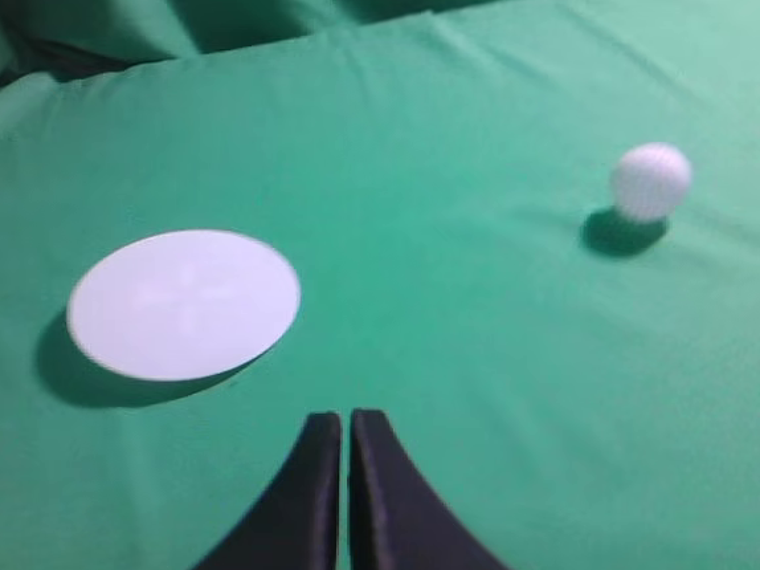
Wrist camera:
**Question:** Turning the photo upside down by flipping it top to bottom, on which side would the ball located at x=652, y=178 appear, left or right?
A) right
B) left
**Answer:** A) right

**Question:** If the gripper needs to reach the ball, does it go right or left from the camera's viewpoint?
A) right
B) left
**Answer:** A) right

